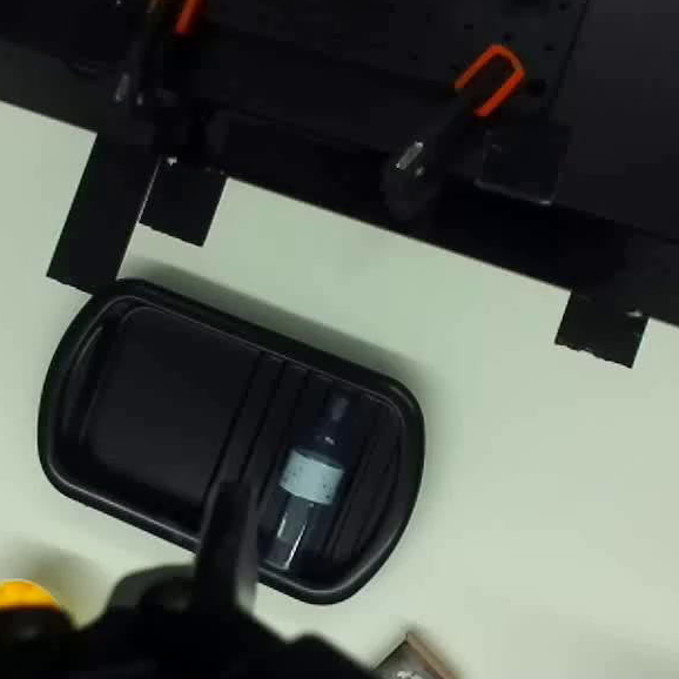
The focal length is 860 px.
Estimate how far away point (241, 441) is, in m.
0.59
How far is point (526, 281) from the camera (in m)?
0.56
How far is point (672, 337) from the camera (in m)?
0.54
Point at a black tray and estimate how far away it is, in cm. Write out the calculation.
Location: (186, 394)
Endpoints: (49, 371), (409, 513)
Size in pixels = sqrt((409 - 49)^2 + (513 - 371)^2) = 387 px
Physical size ≈ 25.6 cm
Depth = focal length * physical size / size in pixels = 860 * 25.6 / 387 = 56.9 cm
